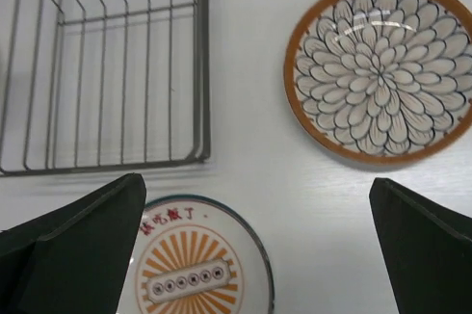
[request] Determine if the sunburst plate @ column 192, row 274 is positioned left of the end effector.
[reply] Yes
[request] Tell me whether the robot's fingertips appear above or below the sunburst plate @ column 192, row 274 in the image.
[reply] Above
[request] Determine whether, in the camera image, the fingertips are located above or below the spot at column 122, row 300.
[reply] Above
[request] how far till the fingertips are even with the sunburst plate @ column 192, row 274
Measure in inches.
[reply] 3
